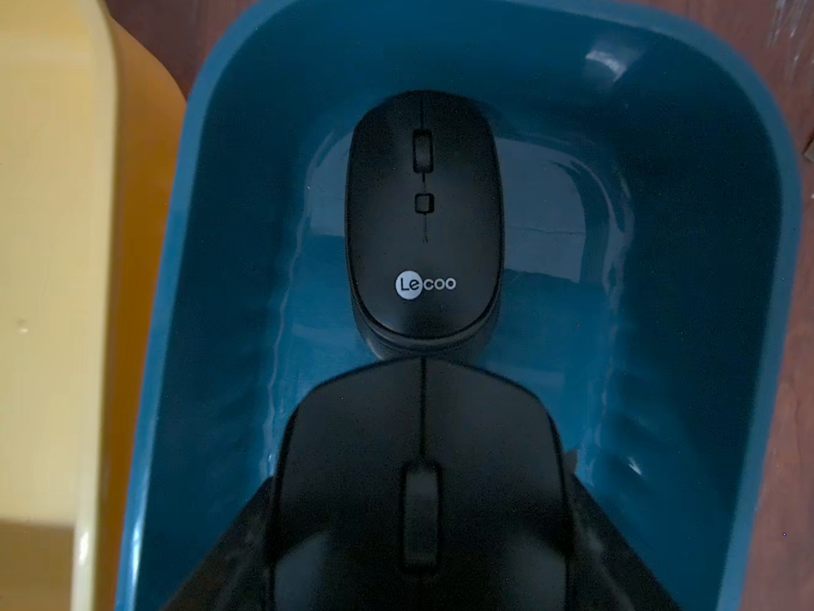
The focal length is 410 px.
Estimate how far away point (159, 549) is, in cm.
11.8
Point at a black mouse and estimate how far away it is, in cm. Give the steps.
Pixel: (424, 193)
Edge pixels: (345, 224), (503, 224)
Apparent size = 503 - 345 = 158 px
Physical size ≈ 5.4 cm
Distance = focal length * physical size / apparent size = 410 * 5.4 / 158 = 14.0 cm
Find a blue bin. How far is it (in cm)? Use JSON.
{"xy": [653, 203], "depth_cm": 15.6}
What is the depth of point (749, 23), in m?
0.169
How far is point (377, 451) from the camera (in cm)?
7.1
